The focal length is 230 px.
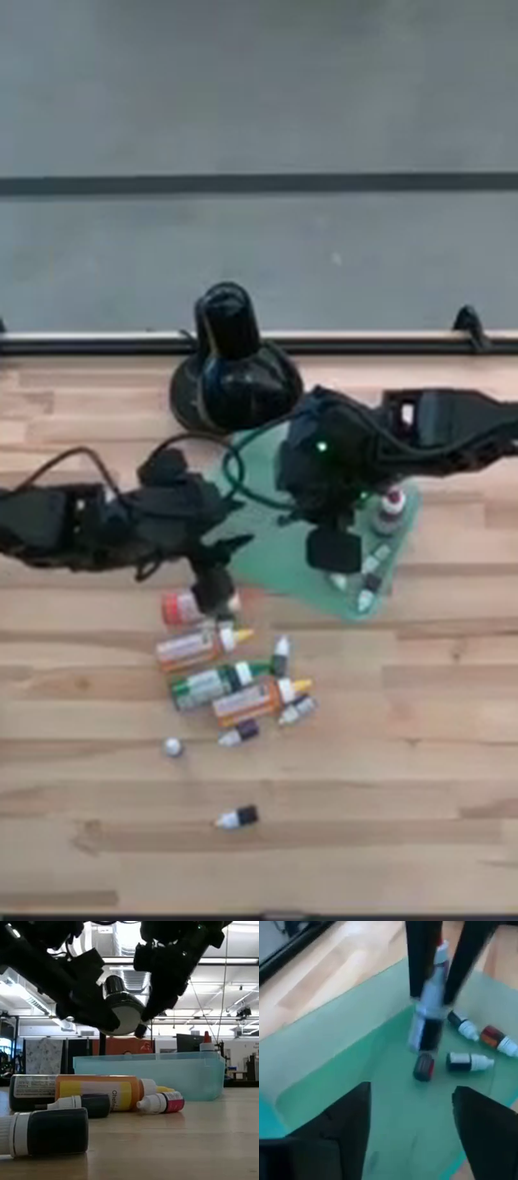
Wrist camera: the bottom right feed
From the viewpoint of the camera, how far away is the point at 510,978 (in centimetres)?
34.7

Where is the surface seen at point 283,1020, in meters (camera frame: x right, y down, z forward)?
(-0.144, -0.041, 0.321)

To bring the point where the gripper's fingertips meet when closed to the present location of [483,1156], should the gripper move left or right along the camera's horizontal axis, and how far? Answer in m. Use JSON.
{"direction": "right", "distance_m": 0.020}

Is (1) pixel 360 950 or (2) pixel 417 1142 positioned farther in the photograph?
(1) pixel 360 950

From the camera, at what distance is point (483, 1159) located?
0.254ft

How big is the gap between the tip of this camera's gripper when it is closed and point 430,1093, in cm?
13.6

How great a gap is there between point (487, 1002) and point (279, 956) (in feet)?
1.115

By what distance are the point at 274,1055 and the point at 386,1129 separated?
0.542ft

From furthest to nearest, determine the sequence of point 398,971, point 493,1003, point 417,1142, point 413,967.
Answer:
point 398,971
point 493,1003
point 417,1142
point 413,967

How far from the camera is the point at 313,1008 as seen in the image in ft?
1.092

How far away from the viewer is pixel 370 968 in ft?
1.263

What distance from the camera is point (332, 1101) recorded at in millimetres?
241

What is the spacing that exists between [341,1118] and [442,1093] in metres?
0.184

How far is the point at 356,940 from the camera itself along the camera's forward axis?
0.442 metres

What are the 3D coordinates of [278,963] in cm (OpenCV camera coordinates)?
(-18.5, -14.5, 39.3)

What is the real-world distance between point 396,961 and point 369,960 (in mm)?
46

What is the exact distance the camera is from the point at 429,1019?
0.132 meters

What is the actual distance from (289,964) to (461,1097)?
1.340ft

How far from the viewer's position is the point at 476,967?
14.42 inches

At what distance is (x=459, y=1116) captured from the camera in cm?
9.5

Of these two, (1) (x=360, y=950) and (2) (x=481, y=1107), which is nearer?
(2) (x=481, y=1107)

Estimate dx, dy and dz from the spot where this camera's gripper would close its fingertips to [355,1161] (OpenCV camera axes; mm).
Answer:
(-23, 16, -33)

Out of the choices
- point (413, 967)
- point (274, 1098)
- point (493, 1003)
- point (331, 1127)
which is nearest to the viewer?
point (331, 1127)

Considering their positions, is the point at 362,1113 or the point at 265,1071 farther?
the point at 265,1071

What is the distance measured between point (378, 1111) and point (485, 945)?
6.84 inches

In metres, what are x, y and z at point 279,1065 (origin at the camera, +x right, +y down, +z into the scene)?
(-0.128, 0.017, 0.274)

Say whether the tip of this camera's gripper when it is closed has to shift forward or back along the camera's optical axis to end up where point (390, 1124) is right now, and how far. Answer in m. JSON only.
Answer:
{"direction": "forward", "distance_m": 0.113}
